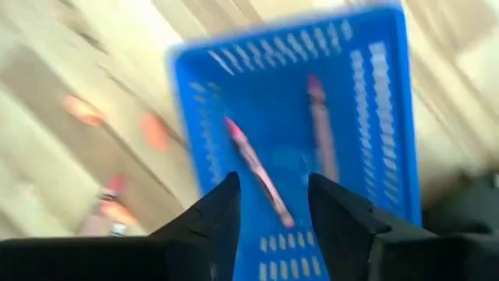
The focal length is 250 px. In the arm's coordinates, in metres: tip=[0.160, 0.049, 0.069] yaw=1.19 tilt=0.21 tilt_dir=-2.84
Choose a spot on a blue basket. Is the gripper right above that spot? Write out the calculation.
Blue basket: pixel (243, 72)
Spot straight below the gripper: (283, 144)
Gap right in the picture ≈ -0.027 m
Gap up in the picture ≈ 0.051 m
Picture right, in the arm's axes = (cos(yaw), sin(yaw)) = (cos(1.19), sin(1.19)) = (0.372, 0.928)
Picture up, in the arm's axes = (-sin(yaw), cos(yaw)) = (-0.928, 0.372)
Move = gap right * picture right + gap up * picture up = -0.027 * (0.372, 0.928) + 0.051 * (-0.928, 0.372) = (-0.057, -0.006) m
New position = tip + move = (0.160, 0.049) + (-0.057, -0.006) = (0.103, 0.043) m
Length of the move = sqrt((-0.057)^2 + (-0.006)^2) = 0.057 m
Lined up (within 0.02 m)? 0.057 >= 0.02, so no
